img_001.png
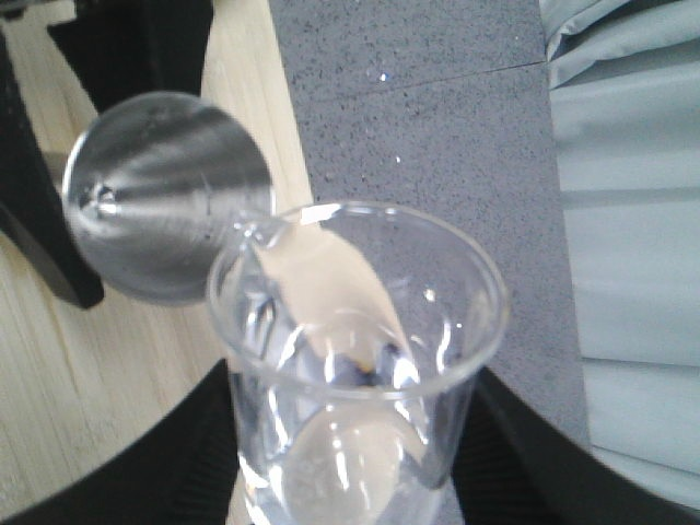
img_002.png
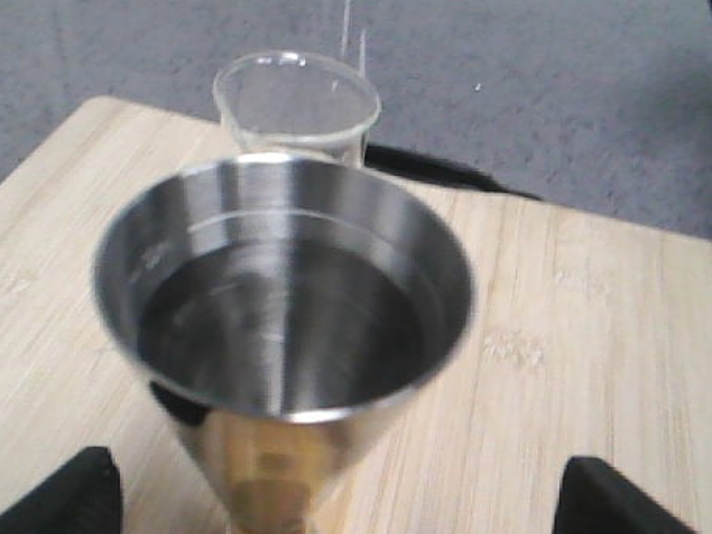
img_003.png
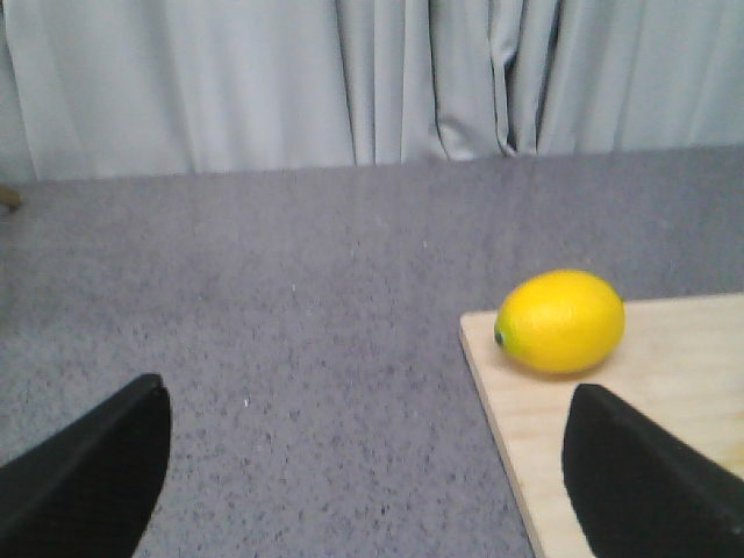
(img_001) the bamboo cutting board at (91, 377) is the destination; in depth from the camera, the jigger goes farther
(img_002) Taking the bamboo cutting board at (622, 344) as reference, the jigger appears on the left side in the photo.
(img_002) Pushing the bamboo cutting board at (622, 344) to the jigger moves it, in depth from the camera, closer
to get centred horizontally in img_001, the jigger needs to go right.
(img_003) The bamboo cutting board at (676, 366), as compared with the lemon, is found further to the right in the image.
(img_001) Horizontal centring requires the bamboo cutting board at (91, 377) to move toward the right.
